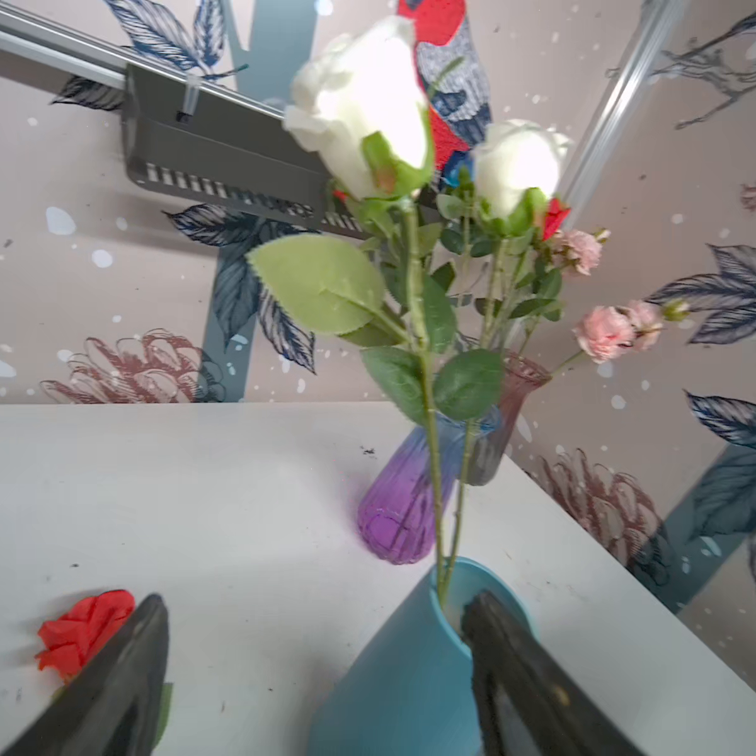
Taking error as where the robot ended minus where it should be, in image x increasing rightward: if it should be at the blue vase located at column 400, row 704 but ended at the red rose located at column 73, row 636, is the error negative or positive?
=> negative
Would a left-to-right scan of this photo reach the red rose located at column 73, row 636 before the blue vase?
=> yes
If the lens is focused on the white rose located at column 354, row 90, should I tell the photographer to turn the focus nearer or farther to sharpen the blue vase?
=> farther
